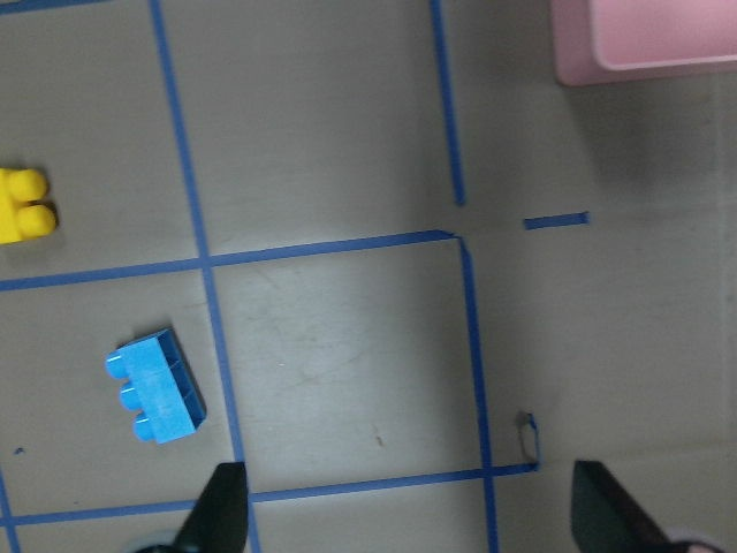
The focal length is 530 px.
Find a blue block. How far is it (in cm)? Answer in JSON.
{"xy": [159, 391], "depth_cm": 48.0}
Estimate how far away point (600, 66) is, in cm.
38.6
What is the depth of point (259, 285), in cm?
49.7
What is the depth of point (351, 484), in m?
0.528
